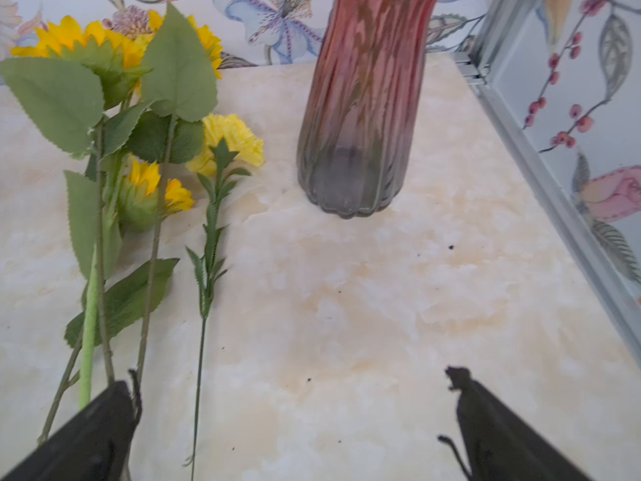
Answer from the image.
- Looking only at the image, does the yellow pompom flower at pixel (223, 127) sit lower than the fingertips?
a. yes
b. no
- b
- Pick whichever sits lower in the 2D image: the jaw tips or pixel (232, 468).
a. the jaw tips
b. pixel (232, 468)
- b
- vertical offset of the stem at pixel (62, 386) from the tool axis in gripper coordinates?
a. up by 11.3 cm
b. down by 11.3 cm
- b
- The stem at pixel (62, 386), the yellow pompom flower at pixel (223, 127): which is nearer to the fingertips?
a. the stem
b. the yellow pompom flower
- a
